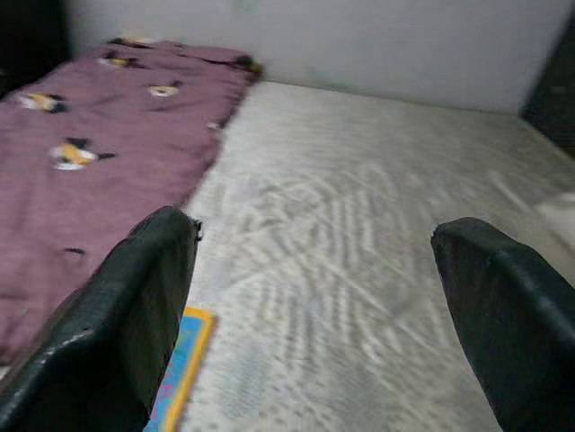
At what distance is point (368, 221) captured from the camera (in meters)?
0.751

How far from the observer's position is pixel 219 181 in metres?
0.807

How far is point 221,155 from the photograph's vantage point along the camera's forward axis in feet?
2.965

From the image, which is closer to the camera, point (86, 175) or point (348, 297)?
point (348, 297)

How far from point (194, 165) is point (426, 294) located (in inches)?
21.42

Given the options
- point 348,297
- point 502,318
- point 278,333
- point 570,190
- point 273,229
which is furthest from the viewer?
point 570,190

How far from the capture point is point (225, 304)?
54.0 cm

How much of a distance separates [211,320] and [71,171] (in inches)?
18.46

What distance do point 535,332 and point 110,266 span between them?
77mm

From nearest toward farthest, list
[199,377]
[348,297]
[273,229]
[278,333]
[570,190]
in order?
[199,377]
[278,333]
[348,297]
[273,229]
[570,190]

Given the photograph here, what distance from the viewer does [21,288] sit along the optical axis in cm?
46.0

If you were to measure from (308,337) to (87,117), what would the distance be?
815 mm

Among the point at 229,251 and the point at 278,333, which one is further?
the point at 229,251

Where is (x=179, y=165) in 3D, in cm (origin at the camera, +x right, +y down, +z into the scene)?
(-23.8, -10.5, 79.7)

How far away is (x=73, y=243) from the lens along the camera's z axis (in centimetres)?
57.2

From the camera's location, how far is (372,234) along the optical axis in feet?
2.361

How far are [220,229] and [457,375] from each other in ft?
1.450

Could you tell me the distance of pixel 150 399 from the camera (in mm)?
76

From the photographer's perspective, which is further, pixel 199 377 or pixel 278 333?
pixel 278 333

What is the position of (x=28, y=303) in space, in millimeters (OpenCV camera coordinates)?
(-326, 113, 456)

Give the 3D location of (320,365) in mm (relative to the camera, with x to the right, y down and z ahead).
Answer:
(43, 200, 478)

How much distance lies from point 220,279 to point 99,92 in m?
0.802

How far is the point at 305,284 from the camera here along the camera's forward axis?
0.590 metres
